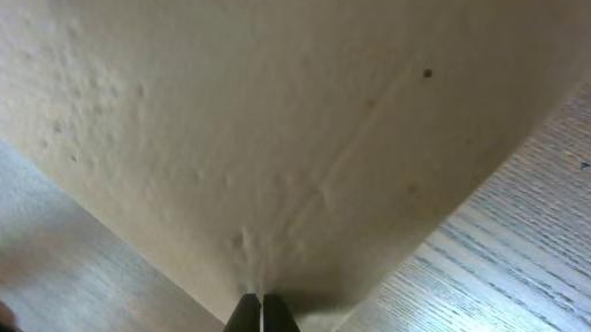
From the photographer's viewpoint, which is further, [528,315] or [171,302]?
[171,302]

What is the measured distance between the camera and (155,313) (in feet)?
0.870

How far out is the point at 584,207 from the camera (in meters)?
0.161

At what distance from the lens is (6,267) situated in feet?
1.025

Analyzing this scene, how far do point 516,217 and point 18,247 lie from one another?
36.0cm

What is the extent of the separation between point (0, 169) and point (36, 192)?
3.9cm

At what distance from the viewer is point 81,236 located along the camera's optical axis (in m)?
0.267

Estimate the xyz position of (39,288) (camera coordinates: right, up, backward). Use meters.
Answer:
(-0.225, -0.108, -0.305)

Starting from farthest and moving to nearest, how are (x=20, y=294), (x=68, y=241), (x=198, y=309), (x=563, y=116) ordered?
(x=20, y=294) > (x=68, y=241) > (x=198, y=309) > (x=563, y=116)

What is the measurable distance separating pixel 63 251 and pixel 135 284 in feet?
0.230

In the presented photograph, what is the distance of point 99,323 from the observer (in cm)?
29.1

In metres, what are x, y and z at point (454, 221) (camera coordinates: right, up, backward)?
(0.073, -0.026, -0.178)

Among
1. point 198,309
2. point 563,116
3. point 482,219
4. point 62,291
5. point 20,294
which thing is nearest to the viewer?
point 563,116

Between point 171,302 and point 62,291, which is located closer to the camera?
point 171,302

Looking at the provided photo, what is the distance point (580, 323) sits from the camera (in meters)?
0.175

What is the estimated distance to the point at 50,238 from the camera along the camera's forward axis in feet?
0.917

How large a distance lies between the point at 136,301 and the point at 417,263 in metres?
0.204

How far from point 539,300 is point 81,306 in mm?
317

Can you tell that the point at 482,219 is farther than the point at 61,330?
No

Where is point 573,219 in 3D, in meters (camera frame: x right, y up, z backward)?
(0.115, -0.023, -0.164)

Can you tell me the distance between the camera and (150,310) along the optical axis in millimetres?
267

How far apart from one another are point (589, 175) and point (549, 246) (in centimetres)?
3.4

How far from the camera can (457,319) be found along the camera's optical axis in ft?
0.632
